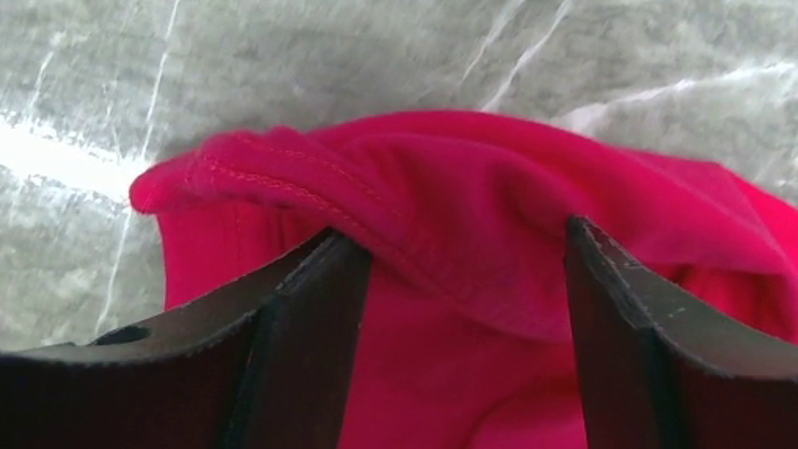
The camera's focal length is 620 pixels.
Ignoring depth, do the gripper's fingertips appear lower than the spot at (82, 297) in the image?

no

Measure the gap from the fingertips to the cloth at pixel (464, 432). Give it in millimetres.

72

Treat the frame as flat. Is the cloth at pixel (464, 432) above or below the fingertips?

below

